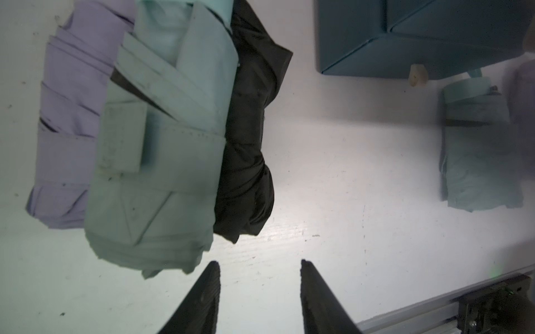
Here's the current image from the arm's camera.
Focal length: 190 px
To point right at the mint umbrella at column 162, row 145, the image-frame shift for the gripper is up.
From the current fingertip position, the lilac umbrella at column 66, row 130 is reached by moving 122 millimetres to the left, 54 millimetres up and 50 millimetres forward.
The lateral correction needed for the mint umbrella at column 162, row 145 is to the left.
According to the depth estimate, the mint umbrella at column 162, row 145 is 93 millimetres from the camera.
